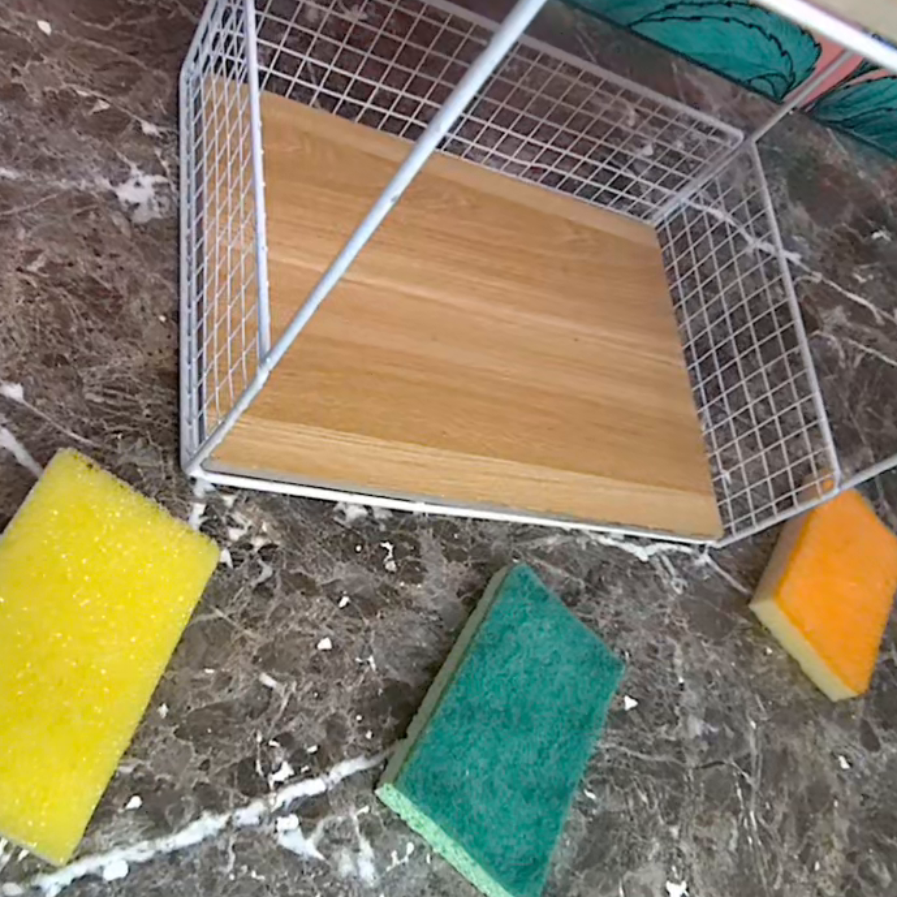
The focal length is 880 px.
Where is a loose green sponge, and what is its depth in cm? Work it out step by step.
Position in the image: (509, 732)
Edges: (447, 861), (580, 621)
Span in pixels = sqrt((580 - 447)**2 + (861 - 621)**2) = 274 px
Actual span ~ 11.8 cm
Depth = focal length * actual span / span in pixels = 880 * 11.8 / 274 = 37.9 cm
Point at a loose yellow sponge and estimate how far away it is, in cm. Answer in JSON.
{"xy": [47, 651], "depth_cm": 28.8}
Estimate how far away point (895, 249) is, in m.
0.708
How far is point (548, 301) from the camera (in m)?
0.473
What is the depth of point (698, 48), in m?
0.701
